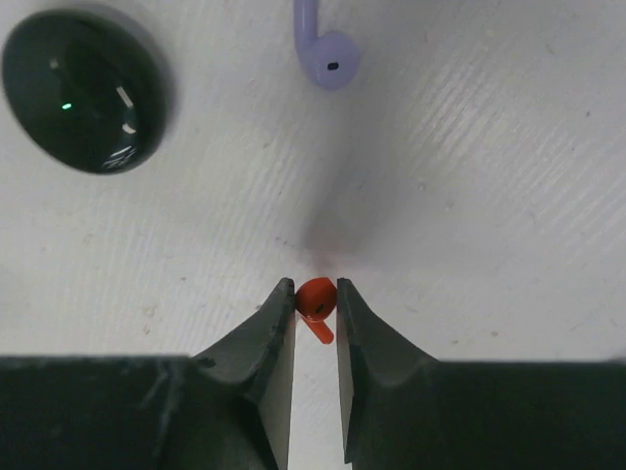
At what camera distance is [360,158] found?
0.137 meters

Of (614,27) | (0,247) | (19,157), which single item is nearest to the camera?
(614,27)

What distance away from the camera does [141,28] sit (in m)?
0.125

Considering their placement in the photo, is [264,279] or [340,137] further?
[264,279]

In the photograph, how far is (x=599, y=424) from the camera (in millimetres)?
31

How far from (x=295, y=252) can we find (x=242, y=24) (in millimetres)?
82

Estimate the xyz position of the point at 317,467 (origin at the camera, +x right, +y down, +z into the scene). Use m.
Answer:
(0.003, 0.138, 0.236)

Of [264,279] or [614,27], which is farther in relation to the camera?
[264,279]

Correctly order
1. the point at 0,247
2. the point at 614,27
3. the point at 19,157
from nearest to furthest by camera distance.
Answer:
1. the point at 614,27
2. the point at 19,157
3. the point at 0,247

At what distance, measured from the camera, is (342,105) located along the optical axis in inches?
5.08

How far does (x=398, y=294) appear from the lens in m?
0.164

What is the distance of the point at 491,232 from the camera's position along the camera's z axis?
5.70 inches

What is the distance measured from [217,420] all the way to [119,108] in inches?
4.20

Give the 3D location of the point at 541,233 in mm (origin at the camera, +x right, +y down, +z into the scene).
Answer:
(83, 0, 143)

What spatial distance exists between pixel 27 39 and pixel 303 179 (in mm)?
89

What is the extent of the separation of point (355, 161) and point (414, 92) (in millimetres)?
29

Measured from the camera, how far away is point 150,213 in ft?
0.523

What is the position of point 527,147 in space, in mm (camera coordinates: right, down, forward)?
(69, -28, 128)

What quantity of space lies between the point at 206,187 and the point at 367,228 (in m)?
0.062

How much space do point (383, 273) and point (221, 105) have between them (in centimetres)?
8.6

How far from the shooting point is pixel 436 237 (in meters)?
0.148

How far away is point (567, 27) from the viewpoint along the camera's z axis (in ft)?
0.361
